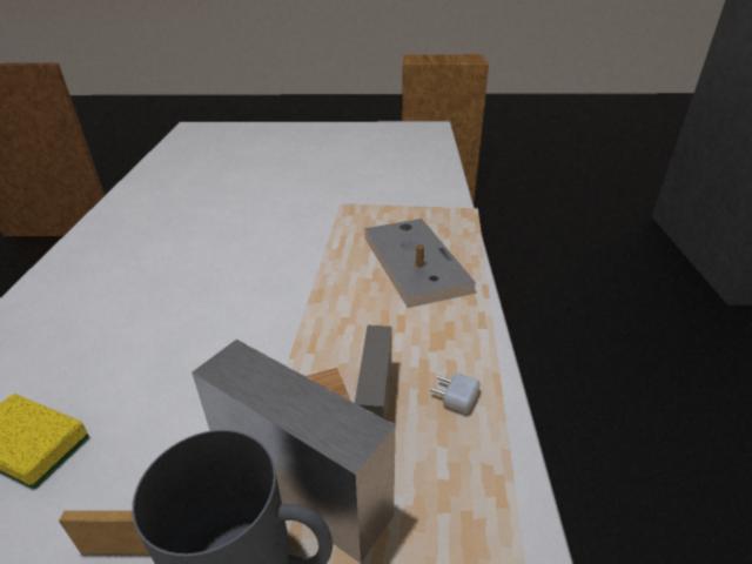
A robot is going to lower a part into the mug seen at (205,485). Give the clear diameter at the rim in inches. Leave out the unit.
3.3
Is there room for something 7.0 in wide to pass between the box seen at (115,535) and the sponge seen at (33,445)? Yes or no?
No.
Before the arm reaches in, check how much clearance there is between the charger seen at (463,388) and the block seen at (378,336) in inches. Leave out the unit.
1.7
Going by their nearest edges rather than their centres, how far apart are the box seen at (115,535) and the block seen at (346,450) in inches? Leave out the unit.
3.0
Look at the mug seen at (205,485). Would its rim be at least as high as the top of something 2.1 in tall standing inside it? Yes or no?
Yes.
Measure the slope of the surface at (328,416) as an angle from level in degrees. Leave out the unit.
0
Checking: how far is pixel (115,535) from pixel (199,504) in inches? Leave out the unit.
2.6
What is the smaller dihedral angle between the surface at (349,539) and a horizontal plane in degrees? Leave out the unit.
90
